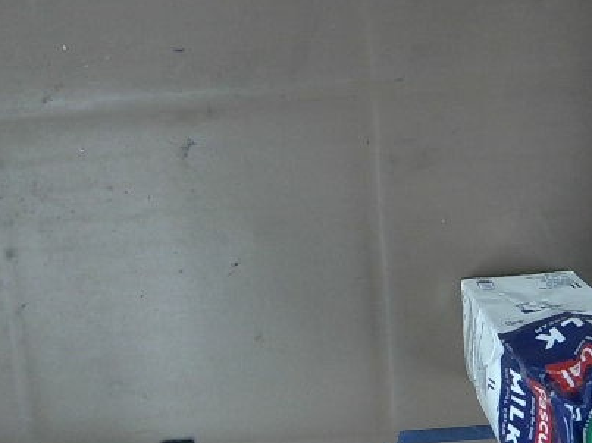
distance camera to the spot at pixel (175, 338): 464 mm
farthest of the spot at pixel (501, 299) and the spot at pixel (46, 324): the spot at pixel (46, 324)
the spot at pixel (457, 134) depth estimate: 426 mm
direct distance the spot at pixel (425, 326)–the spot at pixel (243, 104): 187 mm
